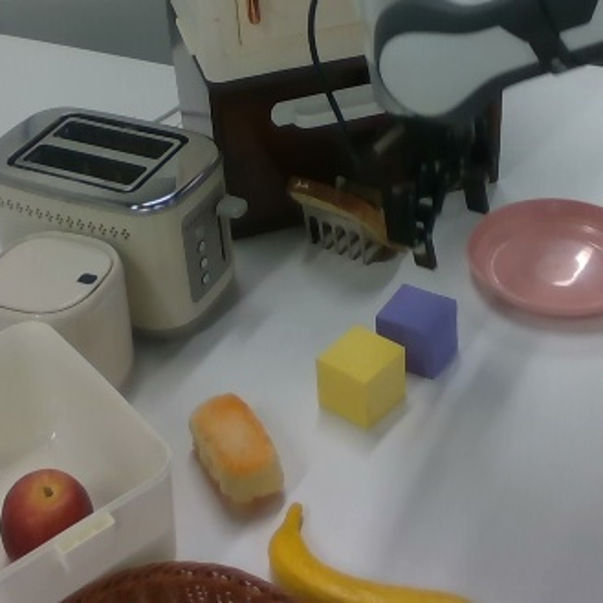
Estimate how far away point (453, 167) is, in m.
1.019
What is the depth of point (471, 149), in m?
1.074
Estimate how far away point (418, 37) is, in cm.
78.0
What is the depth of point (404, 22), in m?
0.788
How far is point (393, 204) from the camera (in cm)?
98.6
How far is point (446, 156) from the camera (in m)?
0.973
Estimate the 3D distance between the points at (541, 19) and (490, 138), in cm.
33.9
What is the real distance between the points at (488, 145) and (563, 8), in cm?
35.3
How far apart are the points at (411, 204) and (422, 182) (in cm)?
2.4
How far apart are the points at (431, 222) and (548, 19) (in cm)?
32.6
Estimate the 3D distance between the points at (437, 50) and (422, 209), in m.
0.266
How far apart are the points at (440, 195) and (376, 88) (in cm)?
11.9
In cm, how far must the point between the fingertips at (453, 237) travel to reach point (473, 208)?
4.4
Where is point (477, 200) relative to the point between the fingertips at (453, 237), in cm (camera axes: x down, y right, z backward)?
-3.5, 2.6, -1.5
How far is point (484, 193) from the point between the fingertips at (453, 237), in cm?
5.2
